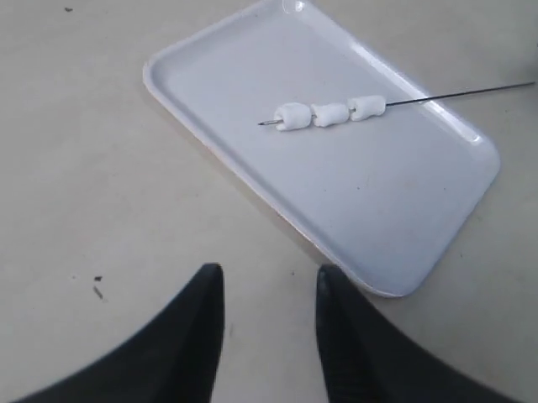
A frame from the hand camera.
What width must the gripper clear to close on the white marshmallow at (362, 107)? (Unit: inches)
0.7

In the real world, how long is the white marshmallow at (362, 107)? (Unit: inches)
1.1

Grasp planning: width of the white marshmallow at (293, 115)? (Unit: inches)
1.2

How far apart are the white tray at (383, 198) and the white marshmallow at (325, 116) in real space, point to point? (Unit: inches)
3.2

